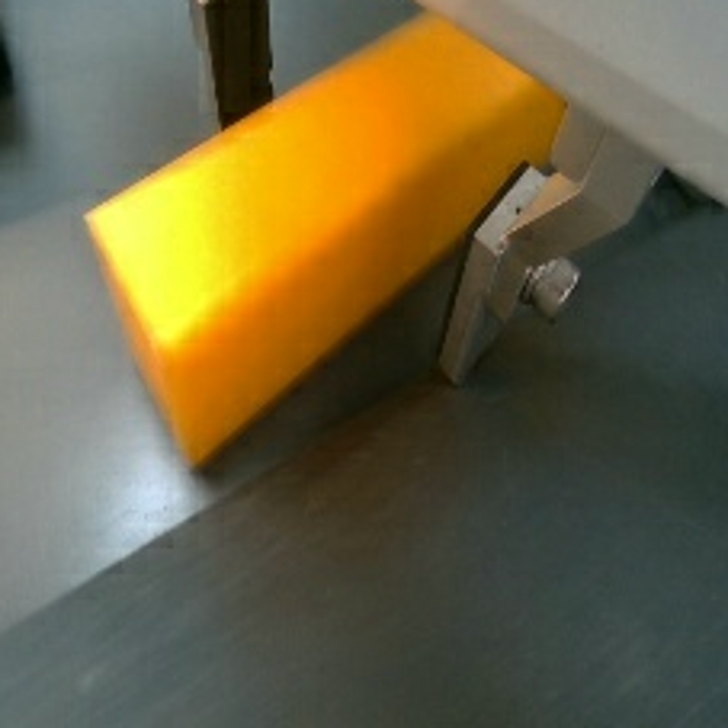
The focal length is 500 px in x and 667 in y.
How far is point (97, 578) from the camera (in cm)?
12.1
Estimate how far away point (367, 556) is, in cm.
9.4
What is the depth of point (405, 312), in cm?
15.9
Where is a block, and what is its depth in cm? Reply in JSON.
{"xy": [238, 264], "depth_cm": 10.1}
